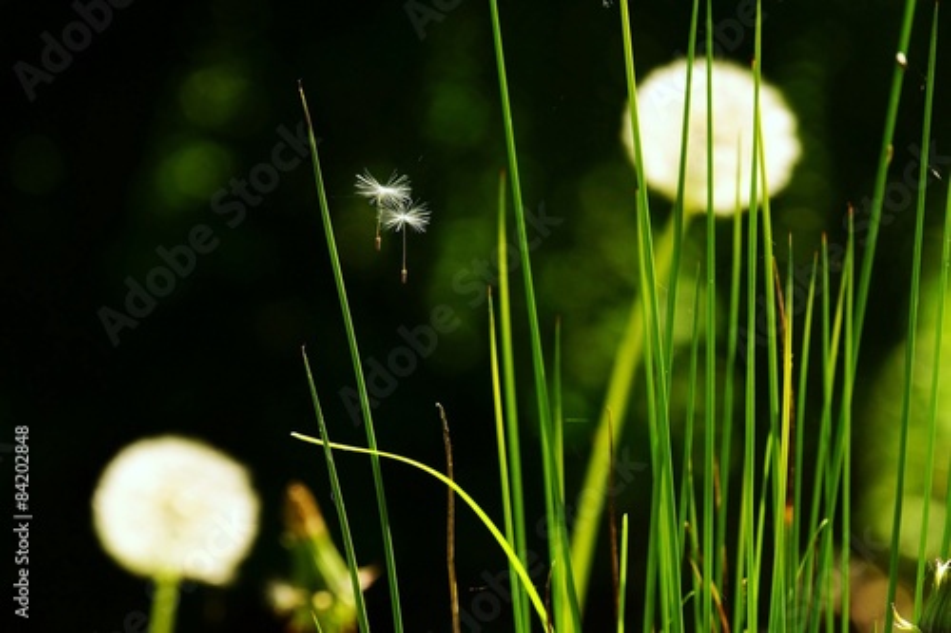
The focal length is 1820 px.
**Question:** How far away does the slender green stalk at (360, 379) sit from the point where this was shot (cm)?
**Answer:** 39.7 cm.

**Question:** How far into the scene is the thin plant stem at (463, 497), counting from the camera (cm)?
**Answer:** 39.2 cm.

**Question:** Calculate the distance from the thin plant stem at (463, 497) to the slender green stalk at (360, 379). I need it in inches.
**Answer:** 1.4 in.

